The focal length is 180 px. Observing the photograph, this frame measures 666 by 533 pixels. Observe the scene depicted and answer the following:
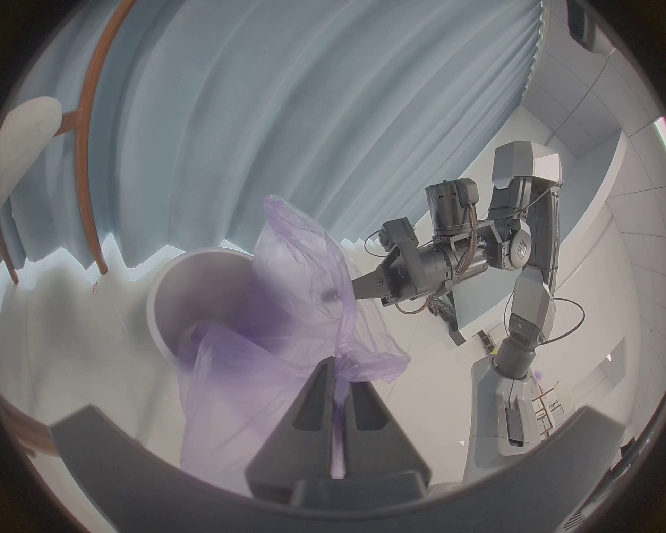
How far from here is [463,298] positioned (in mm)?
1688

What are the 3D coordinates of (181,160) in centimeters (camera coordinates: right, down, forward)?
(-34.2, -24.0, 29.2)

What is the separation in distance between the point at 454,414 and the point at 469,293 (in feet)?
4.65

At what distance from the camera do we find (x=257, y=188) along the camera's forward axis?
1.563 ft

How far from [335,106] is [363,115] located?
0.17 m

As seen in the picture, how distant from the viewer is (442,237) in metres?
0.21

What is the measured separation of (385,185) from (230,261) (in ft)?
2.93

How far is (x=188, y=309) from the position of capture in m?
0.31

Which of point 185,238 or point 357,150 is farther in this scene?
point 357,150

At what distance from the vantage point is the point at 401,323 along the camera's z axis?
97.6 centimetres

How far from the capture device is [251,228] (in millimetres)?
558

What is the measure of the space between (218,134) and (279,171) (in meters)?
0.20

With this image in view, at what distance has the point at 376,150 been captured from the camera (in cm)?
64.8

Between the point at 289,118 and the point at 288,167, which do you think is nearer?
the point at 289,118

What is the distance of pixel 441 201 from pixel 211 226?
0.50 meters

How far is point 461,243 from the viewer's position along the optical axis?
0.20m

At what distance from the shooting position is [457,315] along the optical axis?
4.821 ft

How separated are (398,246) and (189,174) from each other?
1.513 ft

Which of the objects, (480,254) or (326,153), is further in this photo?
(326,153)

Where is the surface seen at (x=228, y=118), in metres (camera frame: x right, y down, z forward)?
(-0.204, -0.292, 0.257)

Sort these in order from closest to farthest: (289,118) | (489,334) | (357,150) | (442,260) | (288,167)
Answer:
(442,260) < (289,118) < (288,167) < (357,150) < (489,334)

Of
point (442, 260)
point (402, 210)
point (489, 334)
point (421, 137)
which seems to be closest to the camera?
point (442, 260)

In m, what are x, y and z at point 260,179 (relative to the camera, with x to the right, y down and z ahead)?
(-0.206, -0.250, 0.461)
